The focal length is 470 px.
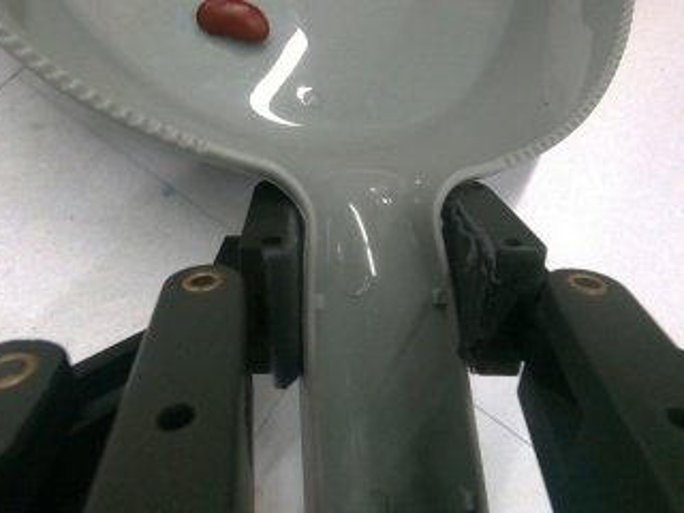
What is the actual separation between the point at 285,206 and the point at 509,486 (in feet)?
0.313

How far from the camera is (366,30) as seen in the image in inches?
4.81

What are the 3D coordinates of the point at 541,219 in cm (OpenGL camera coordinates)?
(6.0, 1.1, -14.1)

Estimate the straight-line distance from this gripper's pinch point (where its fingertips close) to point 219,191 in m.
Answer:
0.035

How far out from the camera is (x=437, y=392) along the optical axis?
0.264ft

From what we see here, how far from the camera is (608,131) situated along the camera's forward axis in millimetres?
156

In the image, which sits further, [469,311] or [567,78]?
[567,78]

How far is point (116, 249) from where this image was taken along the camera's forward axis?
4.09 inches

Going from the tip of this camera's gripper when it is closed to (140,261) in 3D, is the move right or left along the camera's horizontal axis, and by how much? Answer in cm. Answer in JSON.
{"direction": "left", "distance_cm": 5.0}

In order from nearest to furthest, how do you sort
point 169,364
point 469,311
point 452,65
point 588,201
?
point 169,364
point 469,311
point 452,65
point 588,201

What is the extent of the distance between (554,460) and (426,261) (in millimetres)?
39

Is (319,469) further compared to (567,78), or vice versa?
(567,78)

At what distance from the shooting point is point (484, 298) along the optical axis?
77 mm

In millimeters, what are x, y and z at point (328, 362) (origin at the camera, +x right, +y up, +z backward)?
(-2, -19, -82)

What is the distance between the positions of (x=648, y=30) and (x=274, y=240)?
17.6 cm

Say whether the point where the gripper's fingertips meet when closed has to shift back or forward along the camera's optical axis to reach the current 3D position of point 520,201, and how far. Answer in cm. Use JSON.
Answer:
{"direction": "forward", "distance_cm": 3.2}

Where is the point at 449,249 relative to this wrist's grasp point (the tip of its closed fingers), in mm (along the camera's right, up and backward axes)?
(17, -3, 19)

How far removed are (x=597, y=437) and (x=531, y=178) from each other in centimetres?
10.1

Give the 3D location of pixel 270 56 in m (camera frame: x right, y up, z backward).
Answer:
(-0.017, 0.048, -0.112)

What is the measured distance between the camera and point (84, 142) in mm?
106

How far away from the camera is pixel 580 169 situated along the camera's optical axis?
14.9 cm

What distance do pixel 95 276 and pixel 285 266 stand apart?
5.3 cm

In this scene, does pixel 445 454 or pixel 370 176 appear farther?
pixel 370 176

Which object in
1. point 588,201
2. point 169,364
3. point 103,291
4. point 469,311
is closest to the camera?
point 169,364

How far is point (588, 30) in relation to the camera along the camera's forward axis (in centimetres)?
11.0

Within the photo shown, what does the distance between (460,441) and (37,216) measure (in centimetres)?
9.8

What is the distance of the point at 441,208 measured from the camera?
91 millimetres
